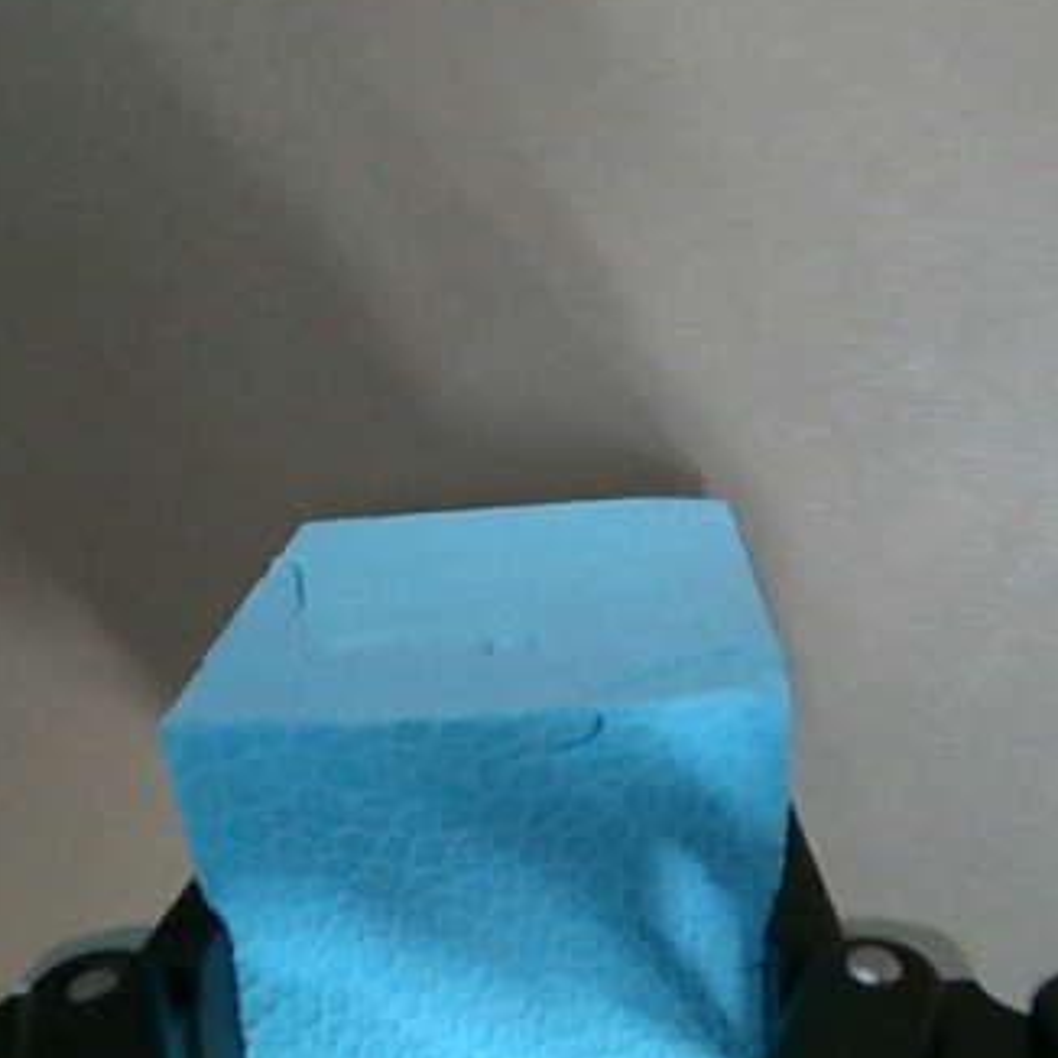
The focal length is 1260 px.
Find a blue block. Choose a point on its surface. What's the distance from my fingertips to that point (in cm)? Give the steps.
Where the fingertips would meet: pixel (522, 884), depth ≈ 16.4 cm
Blue block: pixel (478, 748), depth ≈ 12.4 cm
Ahead = object depth - fingertip depth = 12.4 - 16.4 = -4.0 cm
Right of the fingertips ≈ -0.2 cm
Down from the fingertips ≈ -2.8 cm
Total distance = √(ahead² + right² + down²) = √((-4.0)² + (-0.2)² + (-2.8)²) = 4.9 cm
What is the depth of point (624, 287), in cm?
17.6
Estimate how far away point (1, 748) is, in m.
0.191
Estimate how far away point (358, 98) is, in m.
0.170
